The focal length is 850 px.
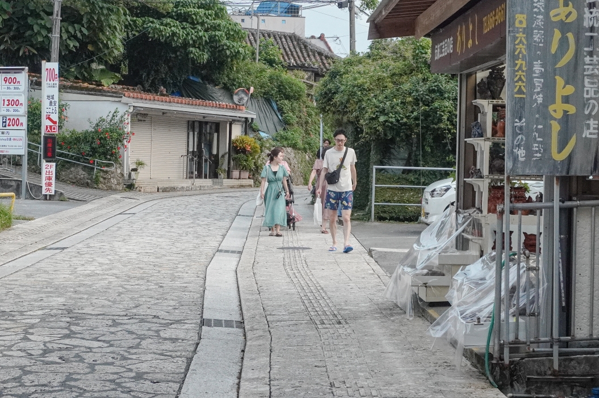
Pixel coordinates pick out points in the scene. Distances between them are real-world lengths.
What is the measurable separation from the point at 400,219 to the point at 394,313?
1116 cm

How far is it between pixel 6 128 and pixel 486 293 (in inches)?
606

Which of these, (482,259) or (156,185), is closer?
(482,259)

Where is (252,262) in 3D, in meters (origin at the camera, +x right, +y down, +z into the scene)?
(-0.71, 0.96, 12.82)

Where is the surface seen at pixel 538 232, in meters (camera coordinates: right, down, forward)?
(1.61, 0.22, 5.83)

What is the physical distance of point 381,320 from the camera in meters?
8.32

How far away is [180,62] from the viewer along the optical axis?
38.2 m

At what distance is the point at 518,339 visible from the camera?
5.89 metres

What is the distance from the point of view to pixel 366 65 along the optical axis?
22412mm

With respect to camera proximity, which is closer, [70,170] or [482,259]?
[482,259]

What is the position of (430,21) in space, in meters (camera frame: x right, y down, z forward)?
(1.33, -1.81, 8.75)

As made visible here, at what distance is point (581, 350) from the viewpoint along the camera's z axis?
229 inches

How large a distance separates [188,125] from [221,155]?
10.2ft

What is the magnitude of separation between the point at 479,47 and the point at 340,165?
21.7 feet

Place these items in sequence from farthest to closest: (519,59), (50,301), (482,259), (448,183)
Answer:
(448,183), (50,301), (482,259), (519,59)

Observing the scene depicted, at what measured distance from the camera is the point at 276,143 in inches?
1610

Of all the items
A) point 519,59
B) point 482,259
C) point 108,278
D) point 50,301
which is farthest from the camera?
point 108,278

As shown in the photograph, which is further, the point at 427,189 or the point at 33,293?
the point at 427,189

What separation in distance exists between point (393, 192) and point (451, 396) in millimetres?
14784

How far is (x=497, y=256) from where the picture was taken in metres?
5.77

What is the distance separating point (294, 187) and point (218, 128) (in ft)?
15.5

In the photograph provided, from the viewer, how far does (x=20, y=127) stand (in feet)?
63.6

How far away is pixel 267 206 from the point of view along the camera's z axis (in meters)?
16.7
